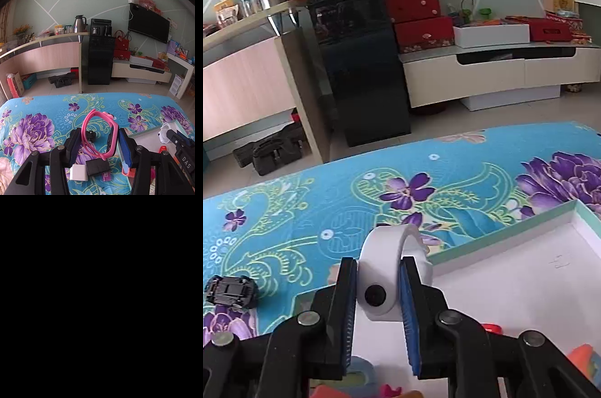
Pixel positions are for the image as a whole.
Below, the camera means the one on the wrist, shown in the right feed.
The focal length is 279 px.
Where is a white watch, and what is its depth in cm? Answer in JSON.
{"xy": [385, 277], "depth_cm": 11.3}
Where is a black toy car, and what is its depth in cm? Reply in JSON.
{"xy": [233, 291], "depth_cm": 25.0}
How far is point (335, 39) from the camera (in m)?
1.016
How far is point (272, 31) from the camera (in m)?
1.273
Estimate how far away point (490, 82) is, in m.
1.217
